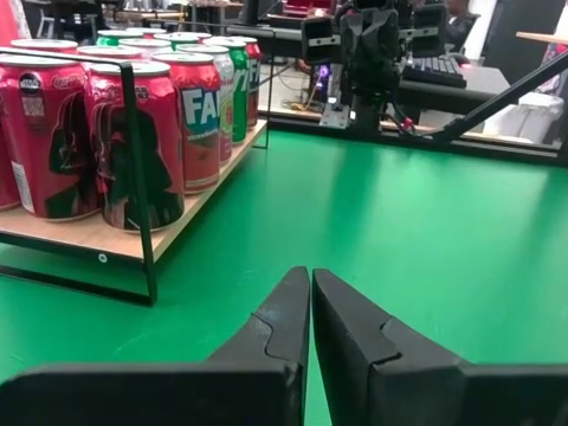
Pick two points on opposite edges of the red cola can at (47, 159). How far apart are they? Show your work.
Physical size ≈ 12.9 cm
Endpoints: (36, 57), (54, 219)
Size in the image = √((54 - 36)² + (219 - 57)²) = 163 px
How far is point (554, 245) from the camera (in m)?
0.464
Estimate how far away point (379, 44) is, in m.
0.489
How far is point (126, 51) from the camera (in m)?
0.360
